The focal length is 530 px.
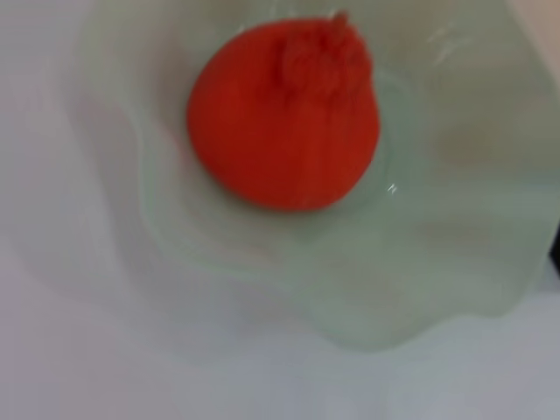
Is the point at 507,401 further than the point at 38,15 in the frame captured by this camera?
Yes

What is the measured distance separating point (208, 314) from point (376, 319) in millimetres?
81

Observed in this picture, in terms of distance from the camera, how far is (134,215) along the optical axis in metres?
0.22

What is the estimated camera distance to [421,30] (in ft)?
0.97

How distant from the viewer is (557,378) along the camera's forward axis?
28.3cm

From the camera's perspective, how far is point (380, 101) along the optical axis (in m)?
0.29

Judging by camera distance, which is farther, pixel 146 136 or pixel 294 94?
pixel 146 136

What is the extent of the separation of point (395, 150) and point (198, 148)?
111 millimetres

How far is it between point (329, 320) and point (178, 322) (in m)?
0.07

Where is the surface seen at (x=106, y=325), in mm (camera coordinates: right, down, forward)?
(-65, 44, 207)

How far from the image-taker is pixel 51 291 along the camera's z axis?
204mm

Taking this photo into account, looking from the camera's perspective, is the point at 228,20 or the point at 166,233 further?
the point at 228,20

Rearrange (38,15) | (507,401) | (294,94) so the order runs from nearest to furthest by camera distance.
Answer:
(294,94)
(38,15)
(507,401)

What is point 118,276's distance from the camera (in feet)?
0.70

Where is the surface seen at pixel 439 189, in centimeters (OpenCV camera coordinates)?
(8.6, -1.2, 27.9)

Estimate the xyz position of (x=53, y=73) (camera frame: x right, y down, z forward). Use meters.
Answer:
(-0.094, -0.059, 0.230)

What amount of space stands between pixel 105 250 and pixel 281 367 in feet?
0.29

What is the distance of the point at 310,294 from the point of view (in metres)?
0.24

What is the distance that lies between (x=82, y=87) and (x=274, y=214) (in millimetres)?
102

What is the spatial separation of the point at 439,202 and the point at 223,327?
0.13 m

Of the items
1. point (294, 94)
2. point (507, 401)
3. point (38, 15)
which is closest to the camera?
point (294, 94)

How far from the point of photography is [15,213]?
0.21 metres

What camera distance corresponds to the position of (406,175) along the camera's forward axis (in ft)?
0.93
